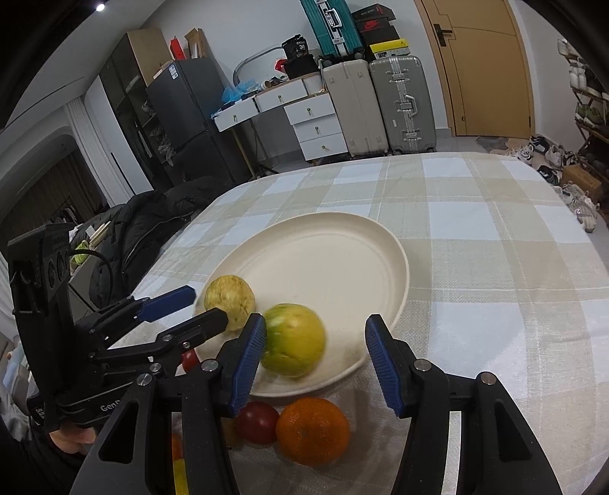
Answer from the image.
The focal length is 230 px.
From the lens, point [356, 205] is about 27.9 cm away.
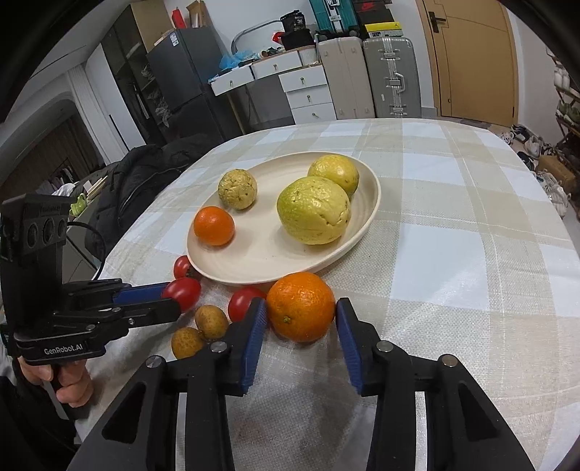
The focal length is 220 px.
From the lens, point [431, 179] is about 20.3 cm away.
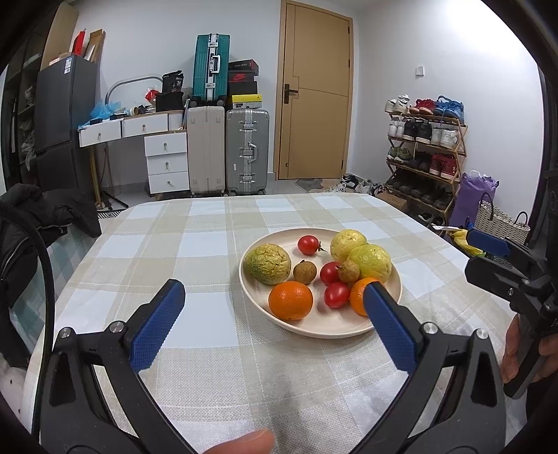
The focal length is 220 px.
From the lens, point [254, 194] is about 183.7 cm away.
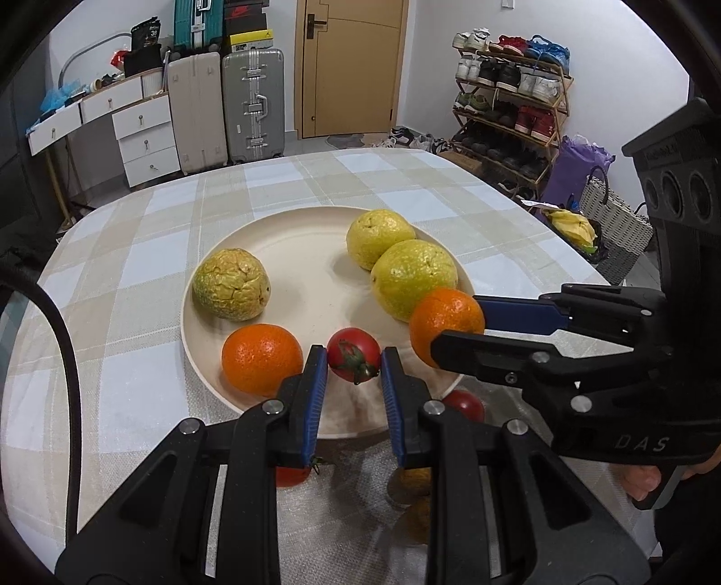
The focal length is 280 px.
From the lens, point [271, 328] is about 13.2 cm away.
